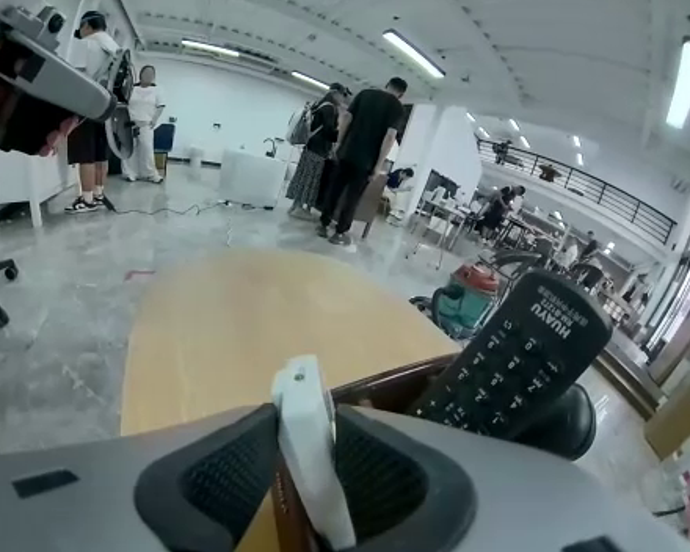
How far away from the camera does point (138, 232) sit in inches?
48.87

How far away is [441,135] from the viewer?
4.321m

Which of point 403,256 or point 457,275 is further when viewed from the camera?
point 403,256

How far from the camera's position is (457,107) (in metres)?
4.145

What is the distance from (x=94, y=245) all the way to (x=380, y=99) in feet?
7.652

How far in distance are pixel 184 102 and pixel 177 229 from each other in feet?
16.127

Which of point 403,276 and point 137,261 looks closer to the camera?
point 137,261

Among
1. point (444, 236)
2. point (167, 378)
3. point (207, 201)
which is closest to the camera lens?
point (167, 378)

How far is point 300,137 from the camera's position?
2282mm

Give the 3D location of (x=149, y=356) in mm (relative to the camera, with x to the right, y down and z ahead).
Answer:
(-198, 83, 184)

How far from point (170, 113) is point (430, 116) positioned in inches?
225.31

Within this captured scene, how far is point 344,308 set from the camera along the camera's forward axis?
1.331 feet

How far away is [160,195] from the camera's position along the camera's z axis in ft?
6.735

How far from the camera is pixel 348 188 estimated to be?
2.107 m

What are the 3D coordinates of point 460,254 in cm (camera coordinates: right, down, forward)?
(201.4, -37.5, 403.4)

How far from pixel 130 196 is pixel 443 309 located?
296.2 centimetres

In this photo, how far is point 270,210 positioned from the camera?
2.663 meters
